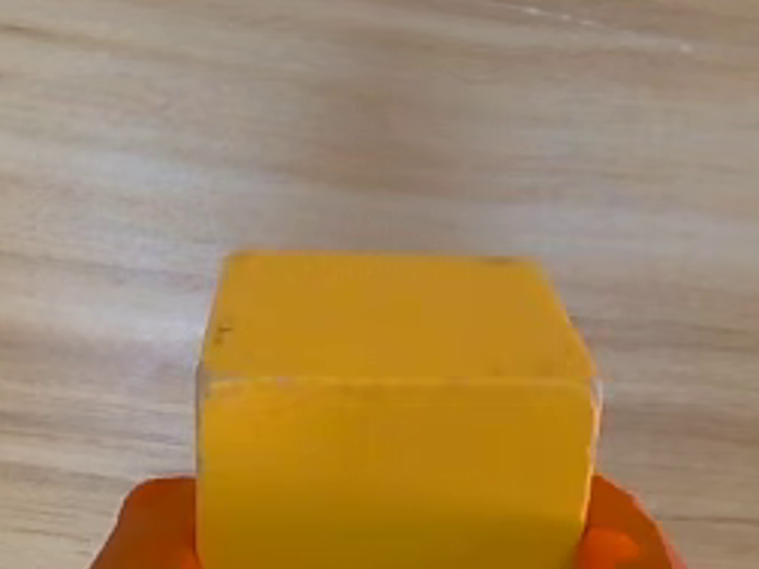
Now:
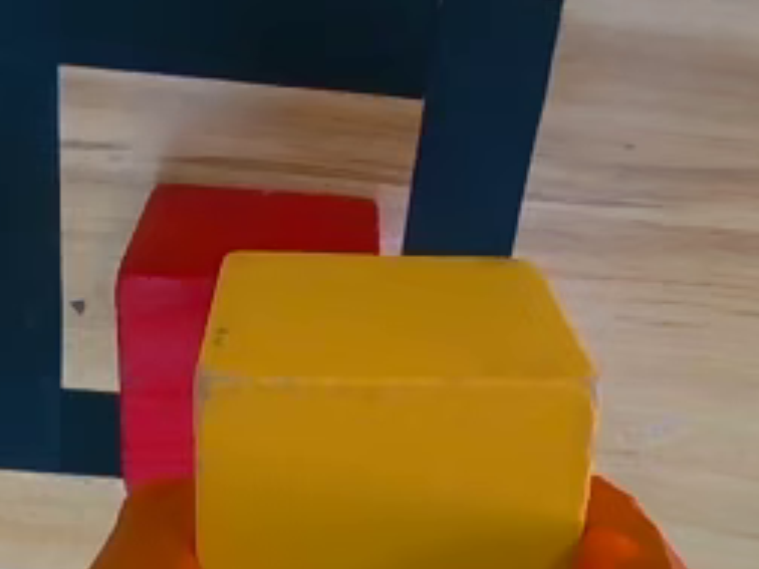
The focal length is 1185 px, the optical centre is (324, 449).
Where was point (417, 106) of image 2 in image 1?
out of view
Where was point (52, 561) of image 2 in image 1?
out of view
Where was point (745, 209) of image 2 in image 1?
out of view
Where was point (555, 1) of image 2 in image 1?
out of view
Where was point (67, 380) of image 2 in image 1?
out of view
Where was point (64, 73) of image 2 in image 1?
out of view
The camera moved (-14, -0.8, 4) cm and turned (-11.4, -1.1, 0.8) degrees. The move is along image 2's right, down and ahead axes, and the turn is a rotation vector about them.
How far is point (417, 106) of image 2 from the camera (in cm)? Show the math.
Match in image 1: out of view, so can't triangulate
Estimated depth ≈ 20.1 cm
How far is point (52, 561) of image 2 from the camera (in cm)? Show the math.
Match in image 1: out of view, so can't triangulate
Estimated depth ≈ 25.4 cm
